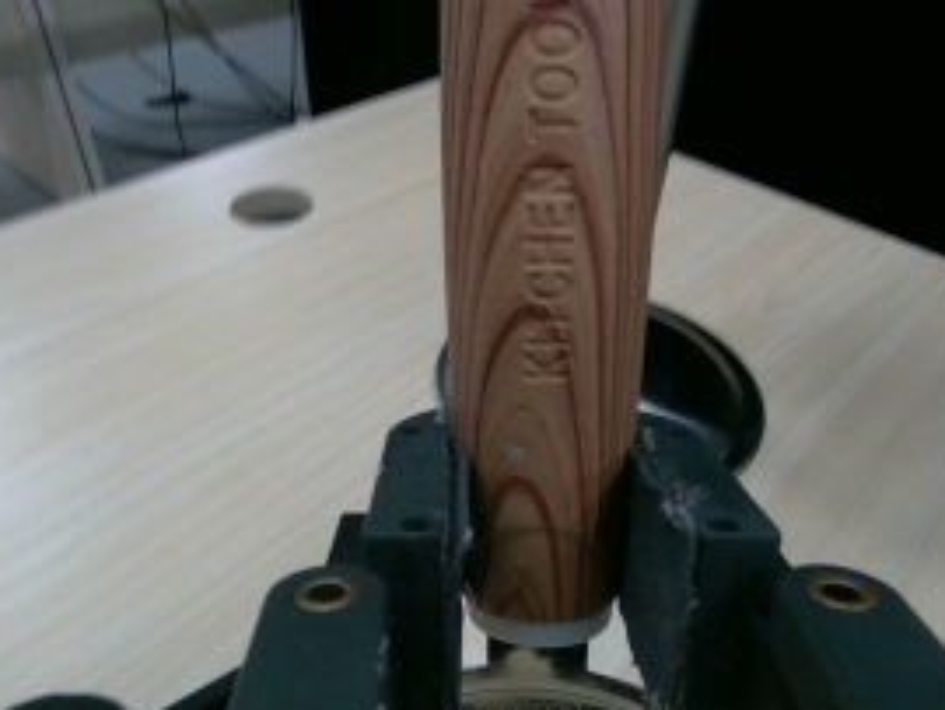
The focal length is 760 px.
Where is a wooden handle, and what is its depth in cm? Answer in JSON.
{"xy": [551, 64], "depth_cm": 7.8}
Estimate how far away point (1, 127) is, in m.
1.888
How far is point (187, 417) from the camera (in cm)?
31.8
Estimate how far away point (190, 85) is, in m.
2.136
